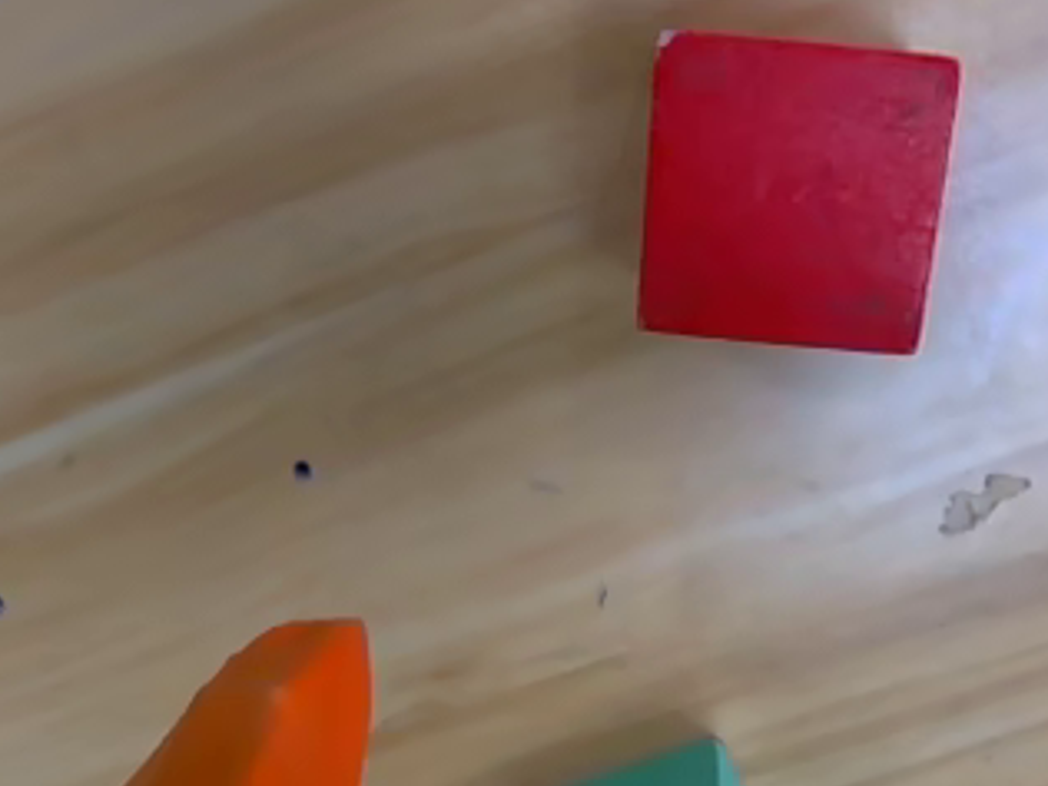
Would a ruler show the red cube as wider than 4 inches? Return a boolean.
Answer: False
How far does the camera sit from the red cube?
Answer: 6.8 inches
